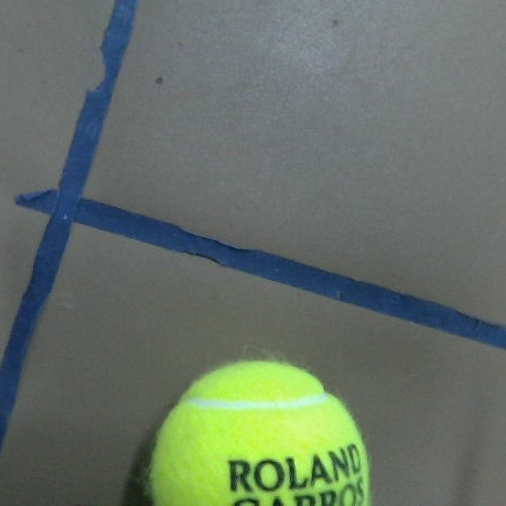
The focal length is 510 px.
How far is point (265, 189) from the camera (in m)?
0.203
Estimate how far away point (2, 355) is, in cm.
19.7
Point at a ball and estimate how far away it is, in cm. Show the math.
Position in the image: (255, 434)
Endpoints: (158, 433), (358, 433)
Apparent size = 358 − 158 = 200 px
Real size ≈ 6.2 cm
Depth = focal length × real size ÷ apparent size = 510 × 6.2 ÷ 200 = 15.8 cm
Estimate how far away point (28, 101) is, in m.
0.199
